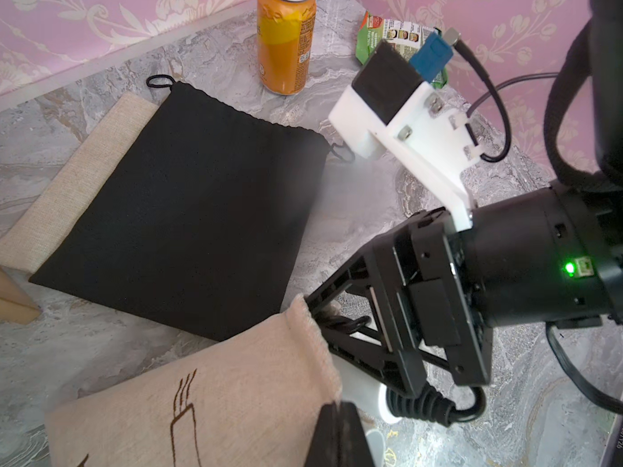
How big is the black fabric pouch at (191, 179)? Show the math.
True size ~ 24.2 cm
Endpoints: (147, 317), (217, 100)
Size in pixels = sqrt((217 - 147)**2 + (317 - 100)**2) = 228 px
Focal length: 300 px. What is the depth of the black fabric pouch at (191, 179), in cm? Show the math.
Distance = focal length * true size / size in pixels = 300 * 24.2 / 228 = 31.8 cm
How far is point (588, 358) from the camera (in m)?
0.37
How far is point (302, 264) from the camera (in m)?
0.33
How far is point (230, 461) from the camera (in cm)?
12.2
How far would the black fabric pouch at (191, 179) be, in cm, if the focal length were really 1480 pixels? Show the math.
Distance = focal length * true size / size in pixels = 1480 * 24.2 / 228 = 157.1 cm
